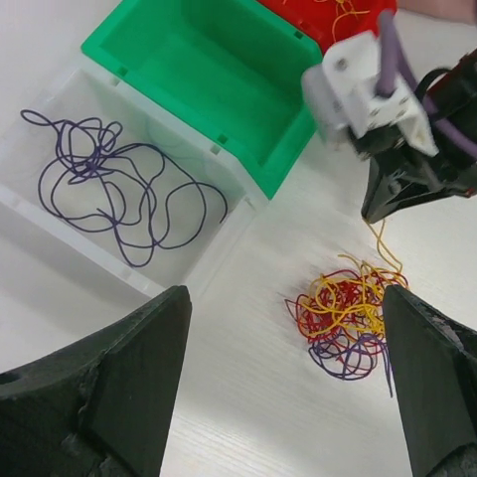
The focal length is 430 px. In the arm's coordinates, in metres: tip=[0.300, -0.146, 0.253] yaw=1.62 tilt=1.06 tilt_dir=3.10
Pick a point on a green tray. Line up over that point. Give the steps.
Green tray: at (215, 59)
Spot straight below the gripper: (245, 305)
Gap right in the image ≈ -0.032 m
Gap up in the image ≈ 0.236 m
Image right, in the arm's axes = (cos(yaw), sin(yaw)) = (cos(1.62), sin(1.62)) = (-0.049, 0.999)
Image up, in the arm's axes = (-sin(yaw), cos(yaw)) = (-0.999, -0.049)
Move = gap right * image right + gap up * image up = -0.032 * (-0.049, 0.999) + 0.236 * (-0.999, -0.049) = (-0.234, -0.044) m
Target = tip + move = (0.300, -0.146) + (-0.234, -0.044) = (0.066, -0.190) m
Distance to move = sqrt((-0.234)^2 + (-0.044)^2) = 0.238 m
Already lined up (within 0.02 m)? 0.238 >= 0.02, so no
